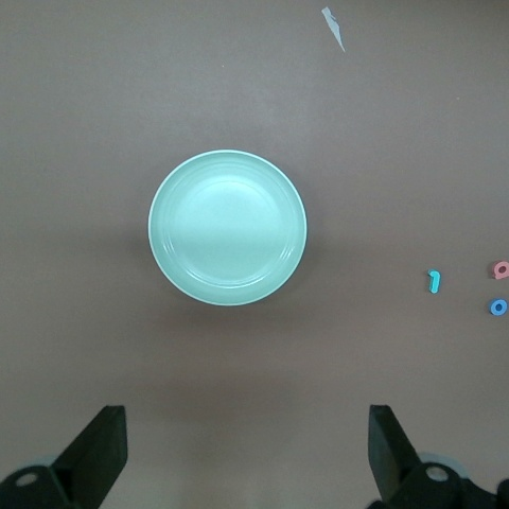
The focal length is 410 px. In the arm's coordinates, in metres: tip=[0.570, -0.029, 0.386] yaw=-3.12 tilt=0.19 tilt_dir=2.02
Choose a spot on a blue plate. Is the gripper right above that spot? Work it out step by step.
Blue plate: pixel (227, 220)
Where the gripper would land: (243, 231)
Offset right in the image ≈ -0.019 m
Offset up in the image ≈ 0.015 m
Image right, in the arm's axes = (cos(yaw), sin(yaw)) = (cos(-3.12), sin(-3.12)) = (-1.000, -0.022)
Image up, in the arm's axes = (-sin(yaw), cos(yaw)) = (0.022, -1.000)
Move = offset right × image right + offset up × image up = -0.019 × (-1.000, -0.022) + 0.015 × (0.022, -1.000) = (0.019, -0.015) m
New position = tip + move = (0.570, -0.029) + (0.019, -0.015) = (0.589, -0.044) m
Distance to move = √(0.019² + (-0.015)²) = 0.024 m
Lined up (within 0.02 m)? 0.024 ≥ 0.02, so no
